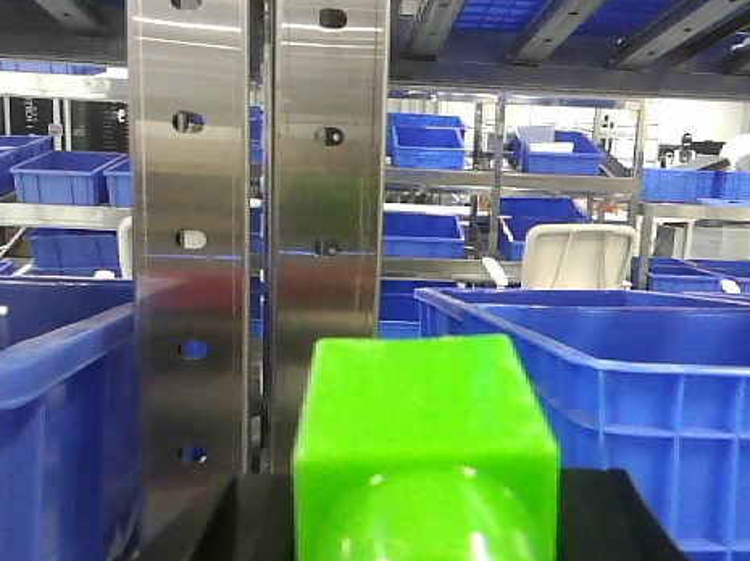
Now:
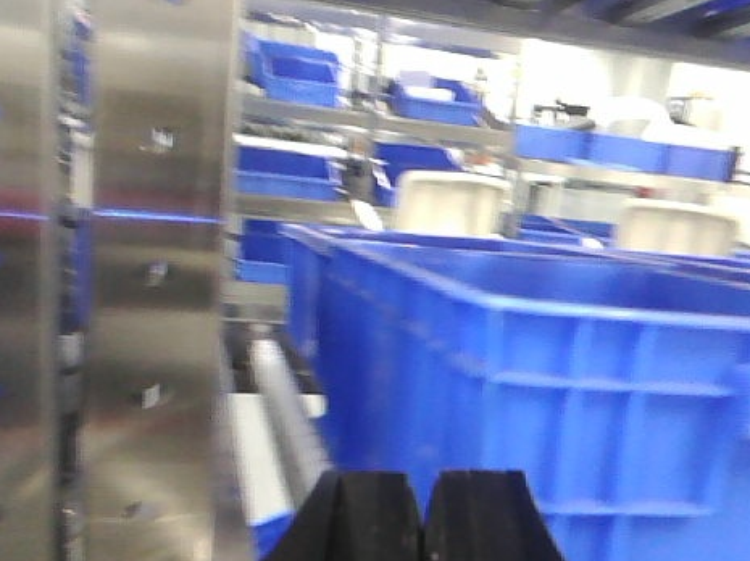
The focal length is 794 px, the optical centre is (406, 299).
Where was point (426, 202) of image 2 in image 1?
[552, 254]
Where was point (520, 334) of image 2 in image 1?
[625, 390]
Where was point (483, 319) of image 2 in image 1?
[593, 378]
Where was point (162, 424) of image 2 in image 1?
hidden
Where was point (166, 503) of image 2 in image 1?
hidden
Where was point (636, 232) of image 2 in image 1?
out of view
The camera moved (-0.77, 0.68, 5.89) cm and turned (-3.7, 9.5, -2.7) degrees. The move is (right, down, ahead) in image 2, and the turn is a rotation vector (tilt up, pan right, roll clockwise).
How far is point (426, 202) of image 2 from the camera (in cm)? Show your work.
In image 1: (552, 254)
Lens distortion: small
Without the rotation = (552, 254) rotated by (3.7, -9.5, 2.7) degrees = (422, 207)
Shift in y = 207 - 202 = 5 px, too small to triangulate
Estimated depth: about 214.2 cm
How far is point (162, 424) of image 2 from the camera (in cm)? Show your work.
In image 1: hidden, so can't triangulate
Estimated depth: about 28.3 cm
